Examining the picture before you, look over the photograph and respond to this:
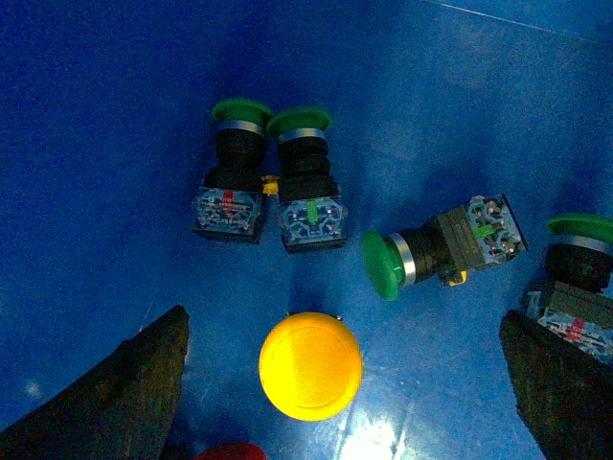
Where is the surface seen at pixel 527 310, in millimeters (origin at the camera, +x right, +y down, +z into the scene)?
(118, 41, 202)

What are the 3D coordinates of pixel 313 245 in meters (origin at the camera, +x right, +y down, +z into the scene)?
(0.004, 0.006, 0.193)

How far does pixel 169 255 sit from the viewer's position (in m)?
0.222

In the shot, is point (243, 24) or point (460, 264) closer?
point (460, 264)

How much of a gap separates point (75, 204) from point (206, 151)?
8.5 centimetres

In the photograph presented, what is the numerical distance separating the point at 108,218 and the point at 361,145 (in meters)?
0.160

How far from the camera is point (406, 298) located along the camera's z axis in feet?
0.705

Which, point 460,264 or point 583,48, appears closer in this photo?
point 460,264

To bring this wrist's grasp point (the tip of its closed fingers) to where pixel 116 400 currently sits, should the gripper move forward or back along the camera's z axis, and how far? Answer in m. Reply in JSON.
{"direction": "back", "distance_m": 0.033}

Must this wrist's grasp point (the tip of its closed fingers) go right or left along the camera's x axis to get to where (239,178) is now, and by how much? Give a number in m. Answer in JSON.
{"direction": "left", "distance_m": 0.043}

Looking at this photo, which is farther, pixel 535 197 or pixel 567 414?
pixel 535 197

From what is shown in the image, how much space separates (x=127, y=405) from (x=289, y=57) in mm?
237

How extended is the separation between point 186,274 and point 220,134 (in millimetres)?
81

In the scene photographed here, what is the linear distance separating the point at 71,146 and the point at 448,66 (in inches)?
9.86

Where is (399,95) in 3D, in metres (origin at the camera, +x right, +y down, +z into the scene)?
(0.062, -0.090, 0.248)

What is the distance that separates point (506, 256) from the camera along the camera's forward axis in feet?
0.628

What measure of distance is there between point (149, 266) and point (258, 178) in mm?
83

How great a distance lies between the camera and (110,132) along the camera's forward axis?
242 millimetres

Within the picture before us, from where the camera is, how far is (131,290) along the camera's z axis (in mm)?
217

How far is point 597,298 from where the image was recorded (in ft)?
0.599

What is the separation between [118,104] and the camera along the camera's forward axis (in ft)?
0.813

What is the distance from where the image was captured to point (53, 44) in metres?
0.260

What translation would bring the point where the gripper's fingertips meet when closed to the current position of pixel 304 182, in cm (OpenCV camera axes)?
(-0.9, -4.7, 9.5)

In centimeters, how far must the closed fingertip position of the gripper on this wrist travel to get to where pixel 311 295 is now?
11.5

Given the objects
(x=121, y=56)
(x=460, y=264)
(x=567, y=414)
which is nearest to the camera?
(x=567, y=414)

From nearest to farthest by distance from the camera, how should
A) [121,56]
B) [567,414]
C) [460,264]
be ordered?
[567,414]
[460,264]
[121,56]

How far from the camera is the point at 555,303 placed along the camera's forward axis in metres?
0.183
